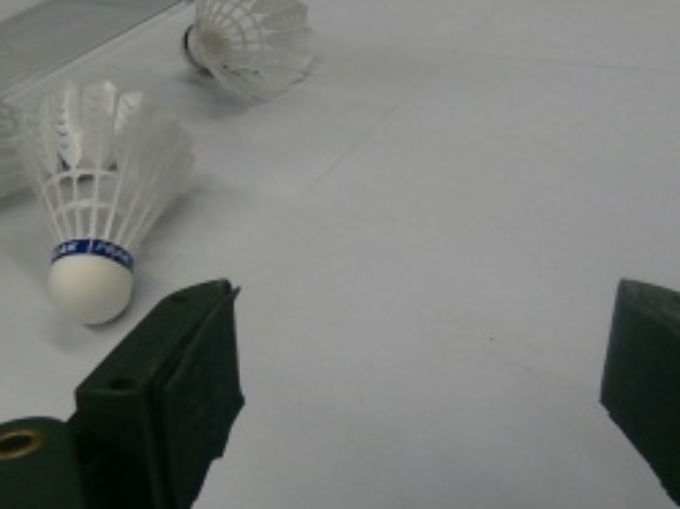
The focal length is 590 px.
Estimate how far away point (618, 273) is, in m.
0.182
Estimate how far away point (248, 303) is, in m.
0.197
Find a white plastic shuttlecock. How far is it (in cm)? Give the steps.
Location: (110, 161)
Opposite edges: (26, 167), (151, 227)
Span in the image = sqrt((151 - 26)^2 + (227 - 167)^2) = 139 px
True span: about 5.1 cm
Depth = focal length * true span / span in the image = 590 * 5.1 / 139 = 21.6 cm
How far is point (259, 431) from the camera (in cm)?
16.0
